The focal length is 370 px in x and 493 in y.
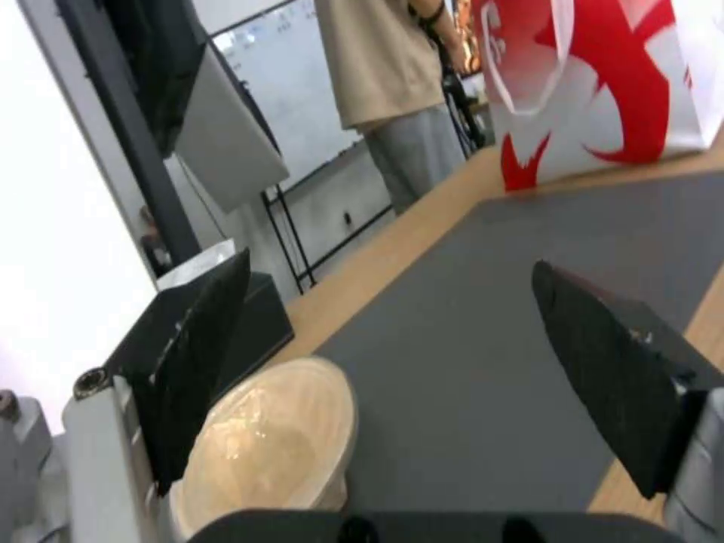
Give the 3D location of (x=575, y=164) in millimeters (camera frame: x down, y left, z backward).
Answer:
(-128, -332, -562)

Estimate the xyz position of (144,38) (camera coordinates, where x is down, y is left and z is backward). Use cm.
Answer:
(-33.5, 41.1, -68.4)

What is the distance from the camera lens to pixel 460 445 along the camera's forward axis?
11.70 inches

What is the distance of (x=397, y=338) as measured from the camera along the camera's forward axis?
466 millimetres

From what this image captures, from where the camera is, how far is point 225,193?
1952 millimetres

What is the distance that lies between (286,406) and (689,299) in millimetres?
366

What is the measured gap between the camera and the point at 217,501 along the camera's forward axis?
30.1 cm

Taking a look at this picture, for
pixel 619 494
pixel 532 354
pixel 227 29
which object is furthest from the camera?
pixel 227 29

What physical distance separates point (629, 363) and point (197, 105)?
1.856 meters

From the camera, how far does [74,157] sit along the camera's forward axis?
1.952 ft

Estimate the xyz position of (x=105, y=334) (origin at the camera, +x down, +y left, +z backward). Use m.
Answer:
(0.077, 0.442, -0.624)

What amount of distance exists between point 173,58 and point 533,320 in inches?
26.91

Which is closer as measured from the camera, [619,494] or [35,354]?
[619,494]

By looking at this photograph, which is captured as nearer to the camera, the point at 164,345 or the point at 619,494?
the point at 164,345

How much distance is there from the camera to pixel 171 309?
0.297 feet

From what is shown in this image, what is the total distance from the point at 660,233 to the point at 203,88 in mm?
1675

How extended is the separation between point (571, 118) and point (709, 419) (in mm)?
541

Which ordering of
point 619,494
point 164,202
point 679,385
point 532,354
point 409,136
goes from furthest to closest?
point 409,136, point 164,202, point 532,354, point 619,494, point 679,385

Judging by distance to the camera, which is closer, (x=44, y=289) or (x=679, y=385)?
(x=679, y=385)

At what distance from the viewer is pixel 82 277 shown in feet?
1.988

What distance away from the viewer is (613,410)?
90 mm

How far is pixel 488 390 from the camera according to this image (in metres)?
0.328

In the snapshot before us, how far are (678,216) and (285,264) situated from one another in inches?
112.14
